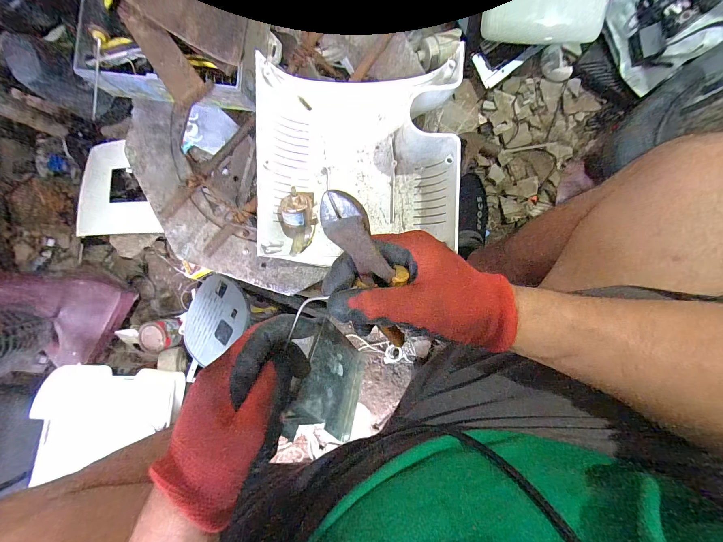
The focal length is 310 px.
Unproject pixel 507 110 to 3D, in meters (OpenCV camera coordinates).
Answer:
(0.331, -0.364, 0.699)

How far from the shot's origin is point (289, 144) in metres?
0.359

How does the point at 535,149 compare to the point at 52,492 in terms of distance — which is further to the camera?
the point at 535,149

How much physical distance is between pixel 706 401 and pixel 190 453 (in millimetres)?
324

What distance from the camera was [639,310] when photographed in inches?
8.52

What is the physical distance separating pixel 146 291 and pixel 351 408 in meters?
0.727

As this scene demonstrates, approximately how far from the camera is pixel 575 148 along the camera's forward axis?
2.236ft

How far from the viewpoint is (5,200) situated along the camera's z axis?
2.973ft

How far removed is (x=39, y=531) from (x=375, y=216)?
1.376ft

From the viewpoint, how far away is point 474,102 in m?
0.699

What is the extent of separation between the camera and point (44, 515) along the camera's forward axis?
264 mm

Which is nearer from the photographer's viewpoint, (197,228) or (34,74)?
(197,228)

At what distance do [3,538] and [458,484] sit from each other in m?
0.357

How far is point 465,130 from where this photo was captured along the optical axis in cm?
70.0

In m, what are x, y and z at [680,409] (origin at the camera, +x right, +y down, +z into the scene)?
(0.207, 0.090, 0.200)

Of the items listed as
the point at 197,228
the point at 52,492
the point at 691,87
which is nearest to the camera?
the point at 52,492

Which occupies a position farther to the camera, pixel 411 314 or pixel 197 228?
pixel 197 228

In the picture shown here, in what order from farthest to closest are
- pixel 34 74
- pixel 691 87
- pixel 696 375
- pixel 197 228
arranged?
1. pixel 34 74
2. pixel 691 87
3. pixel 197 228
4. pixel 696 375

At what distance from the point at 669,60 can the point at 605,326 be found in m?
0.714

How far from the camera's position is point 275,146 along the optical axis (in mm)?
344

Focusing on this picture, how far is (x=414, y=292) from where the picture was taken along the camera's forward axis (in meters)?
0.222

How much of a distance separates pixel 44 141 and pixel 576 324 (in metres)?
1.237

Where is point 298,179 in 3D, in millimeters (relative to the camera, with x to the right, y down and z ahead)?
(-75, -110, 371)
